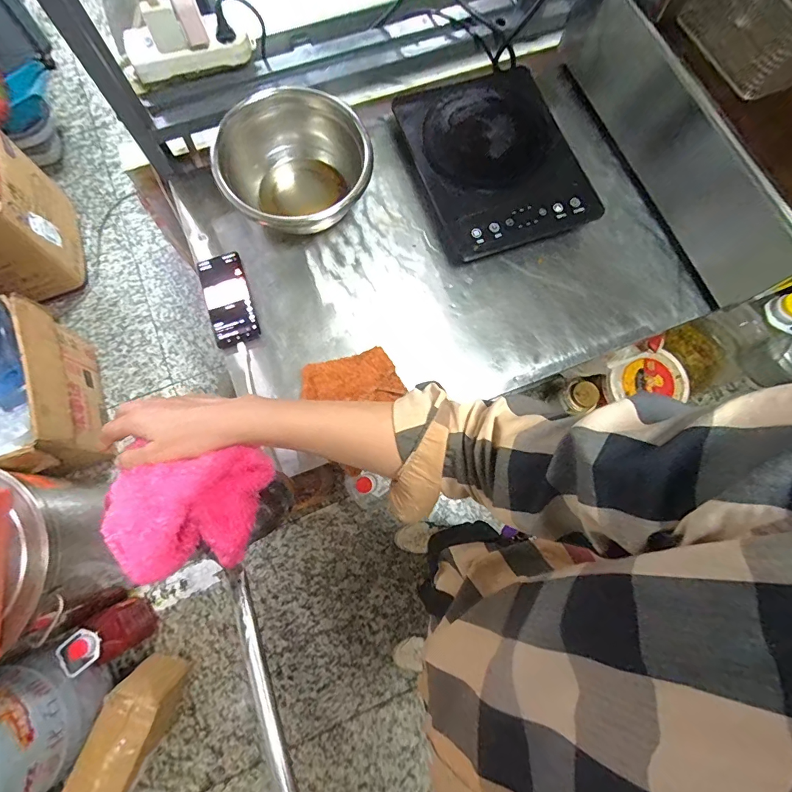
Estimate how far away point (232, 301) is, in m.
0.69
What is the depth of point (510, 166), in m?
0.73
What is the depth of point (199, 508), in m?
0.33
